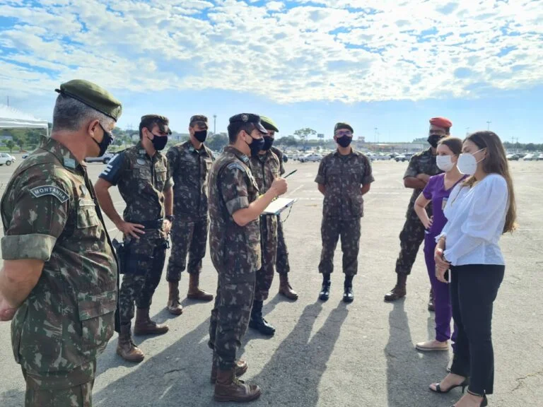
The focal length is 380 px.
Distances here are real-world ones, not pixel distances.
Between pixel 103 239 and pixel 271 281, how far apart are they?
2.16 meters

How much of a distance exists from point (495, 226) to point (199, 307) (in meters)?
2.98

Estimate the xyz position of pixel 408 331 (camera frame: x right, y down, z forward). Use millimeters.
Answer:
(1288, 1209, 3561)

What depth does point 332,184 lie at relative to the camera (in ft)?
14.9

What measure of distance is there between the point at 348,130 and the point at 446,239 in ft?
7.46

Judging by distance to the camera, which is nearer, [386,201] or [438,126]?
[438,126]

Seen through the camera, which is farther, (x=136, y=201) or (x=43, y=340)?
(x=136, y=201)

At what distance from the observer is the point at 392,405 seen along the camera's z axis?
2.51m

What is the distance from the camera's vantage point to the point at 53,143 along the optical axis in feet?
5.36

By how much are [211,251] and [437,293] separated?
197cm

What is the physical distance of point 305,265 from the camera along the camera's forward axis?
18.1 ft

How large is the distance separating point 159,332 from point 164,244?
84cm

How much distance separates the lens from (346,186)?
4.46 metres

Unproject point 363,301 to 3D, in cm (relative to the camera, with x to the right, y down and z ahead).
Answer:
(104, 110, 426)

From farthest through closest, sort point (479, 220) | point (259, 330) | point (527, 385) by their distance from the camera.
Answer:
point (259, 330) → point (527, 385) → point (479, 220)

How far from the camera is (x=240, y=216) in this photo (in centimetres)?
238

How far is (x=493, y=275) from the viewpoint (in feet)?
7.63

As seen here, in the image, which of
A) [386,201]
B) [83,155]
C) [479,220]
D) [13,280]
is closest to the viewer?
[13,280]

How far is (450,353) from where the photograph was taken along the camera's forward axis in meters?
3.21

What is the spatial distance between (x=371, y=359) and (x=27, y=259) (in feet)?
8.60

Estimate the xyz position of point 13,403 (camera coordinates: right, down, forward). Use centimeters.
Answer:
(-167, 130, 246)

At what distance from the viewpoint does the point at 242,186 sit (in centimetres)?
242

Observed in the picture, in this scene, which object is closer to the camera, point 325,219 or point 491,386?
point 491,386
